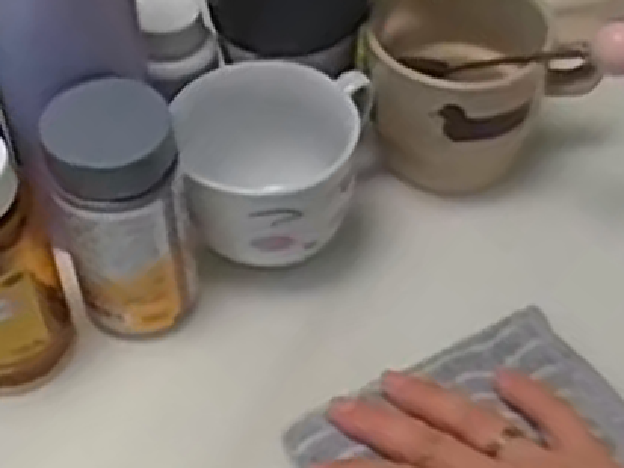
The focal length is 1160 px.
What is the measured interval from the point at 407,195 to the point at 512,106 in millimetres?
73

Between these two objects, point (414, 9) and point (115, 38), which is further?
point (414, 9)

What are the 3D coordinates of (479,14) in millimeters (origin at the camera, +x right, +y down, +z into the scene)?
(81, -104, 565)

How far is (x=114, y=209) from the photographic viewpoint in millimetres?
460

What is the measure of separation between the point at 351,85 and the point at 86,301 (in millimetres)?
154

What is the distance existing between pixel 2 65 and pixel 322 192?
0.458 ft

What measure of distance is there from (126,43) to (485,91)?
158 millimetres

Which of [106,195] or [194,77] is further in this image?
[194,77]

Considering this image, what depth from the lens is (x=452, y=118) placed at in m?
0.526

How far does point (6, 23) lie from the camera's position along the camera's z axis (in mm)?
466

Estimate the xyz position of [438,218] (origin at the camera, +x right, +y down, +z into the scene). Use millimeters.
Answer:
(61, -7, 558)

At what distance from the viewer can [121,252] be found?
0.475m

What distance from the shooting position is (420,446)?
0.444 metres

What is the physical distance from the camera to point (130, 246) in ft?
1.556

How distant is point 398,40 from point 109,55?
0.538ft

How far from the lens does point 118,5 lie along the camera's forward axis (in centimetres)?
48.4

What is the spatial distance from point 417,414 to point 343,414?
3.0 centimetres

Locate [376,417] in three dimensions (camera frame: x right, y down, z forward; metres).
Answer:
(0.026, 0.073, 0.458)

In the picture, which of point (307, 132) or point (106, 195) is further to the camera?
point (307, 132)

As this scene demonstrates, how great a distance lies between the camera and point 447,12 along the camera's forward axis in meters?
0.571

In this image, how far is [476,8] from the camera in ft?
1.850
